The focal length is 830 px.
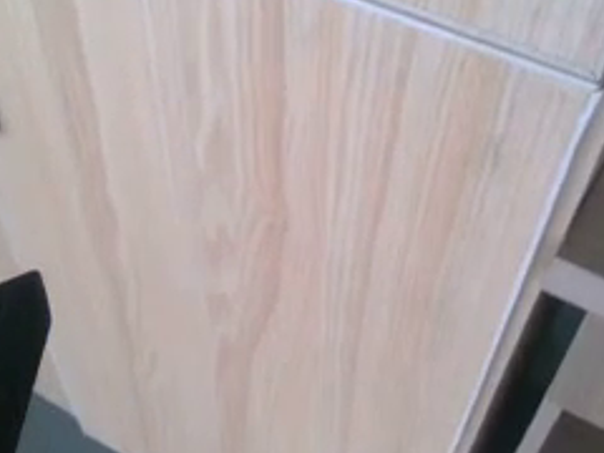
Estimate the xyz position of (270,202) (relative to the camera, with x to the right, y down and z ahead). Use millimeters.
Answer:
(-19, -14, 521)

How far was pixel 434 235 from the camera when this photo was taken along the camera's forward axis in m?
0.47

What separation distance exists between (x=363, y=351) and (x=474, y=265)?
0.450 ft

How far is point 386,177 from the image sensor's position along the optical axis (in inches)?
18.00

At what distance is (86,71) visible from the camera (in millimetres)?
531

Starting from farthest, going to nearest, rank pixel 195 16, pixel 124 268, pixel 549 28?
1. pixel 124 268
2. pixel 195 16
3. pixel 549 28

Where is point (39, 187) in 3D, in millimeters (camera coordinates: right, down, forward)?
(-207, -29, 660)

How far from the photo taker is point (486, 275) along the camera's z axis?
0.47 meters

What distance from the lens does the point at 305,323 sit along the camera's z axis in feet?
1.94

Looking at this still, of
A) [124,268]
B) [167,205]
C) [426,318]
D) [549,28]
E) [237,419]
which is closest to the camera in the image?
[549,28]

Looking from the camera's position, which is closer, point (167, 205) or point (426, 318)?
point (426, 318)

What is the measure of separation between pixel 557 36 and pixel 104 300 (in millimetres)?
490

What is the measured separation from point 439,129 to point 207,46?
136mm

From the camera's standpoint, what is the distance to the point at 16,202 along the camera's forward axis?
69.9 centimetres

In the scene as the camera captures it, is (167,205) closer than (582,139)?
No

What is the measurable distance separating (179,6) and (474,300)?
0.23 meters

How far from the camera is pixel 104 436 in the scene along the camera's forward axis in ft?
3.22

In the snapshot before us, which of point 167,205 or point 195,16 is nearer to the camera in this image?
point 195,16

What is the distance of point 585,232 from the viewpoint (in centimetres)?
45.6

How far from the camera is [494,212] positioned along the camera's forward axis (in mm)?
436

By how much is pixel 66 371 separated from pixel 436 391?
489 millimetres

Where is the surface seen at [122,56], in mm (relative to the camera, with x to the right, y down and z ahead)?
(-106, -99, 505)

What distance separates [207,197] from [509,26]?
245mm
